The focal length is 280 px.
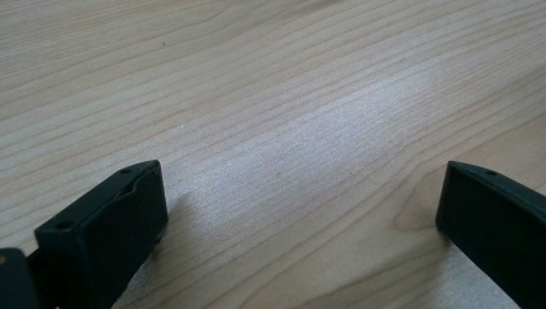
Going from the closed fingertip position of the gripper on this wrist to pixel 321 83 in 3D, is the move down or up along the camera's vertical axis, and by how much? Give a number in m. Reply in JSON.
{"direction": "up", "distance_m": 0.039}

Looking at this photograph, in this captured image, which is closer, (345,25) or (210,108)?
(210,108)

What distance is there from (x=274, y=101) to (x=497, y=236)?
8.6 cm

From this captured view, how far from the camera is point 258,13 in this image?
14.4cm

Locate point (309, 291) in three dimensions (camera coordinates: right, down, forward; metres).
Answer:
(0.011, 0.043, 0.087)

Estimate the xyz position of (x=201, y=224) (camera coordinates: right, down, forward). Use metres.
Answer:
(-0.025, 0.024, 0.096)

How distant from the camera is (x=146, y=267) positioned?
0.296ft

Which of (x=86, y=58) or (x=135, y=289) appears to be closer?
(x=135, y=289)

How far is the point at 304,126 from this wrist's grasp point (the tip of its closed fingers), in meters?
0.019

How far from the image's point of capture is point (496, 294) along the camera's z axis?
3.43 inches

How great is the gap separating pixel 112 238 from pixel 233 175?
0.049m

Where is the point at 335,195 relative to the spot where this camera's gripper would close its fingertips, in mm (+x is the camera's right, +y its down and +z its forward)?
(13, 7, -12)

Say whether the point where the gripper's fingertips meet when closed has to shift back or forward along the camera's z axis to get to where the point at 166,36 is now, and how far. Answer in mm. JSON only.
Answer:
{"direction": "forward", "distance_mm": 23}

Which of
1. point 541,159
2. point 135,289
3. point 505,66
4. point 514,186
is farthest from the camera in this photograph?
point 505,66

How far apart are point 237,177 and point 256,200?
0.038 feet

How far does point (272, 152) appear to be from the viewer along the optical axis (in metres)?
0.109

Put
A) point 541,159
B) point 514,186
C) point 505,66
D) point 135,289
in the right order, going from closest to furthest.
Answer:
point 514,186
point 135,289
point 541,159
point 505,66

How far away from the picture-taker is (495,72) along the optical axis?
12.7 cm

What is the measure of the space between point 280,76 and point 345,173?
52mm

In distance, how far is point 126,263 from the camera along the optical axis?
2.63 inches

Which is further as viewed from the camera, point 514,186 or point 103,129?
point 103,129

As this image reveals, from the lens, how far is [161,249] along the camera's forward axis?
93 millimetres

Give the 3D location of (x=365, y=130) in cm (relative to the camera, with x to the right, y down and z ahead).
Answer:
(3.7, -1.0, 11.3)

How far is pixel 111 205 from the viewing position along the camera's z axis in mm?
61

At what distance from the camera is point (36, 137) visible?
112 mm

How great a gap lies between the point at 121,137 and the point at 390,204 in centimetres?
10.6

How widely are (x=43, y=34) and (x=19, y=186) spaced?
0.082 m
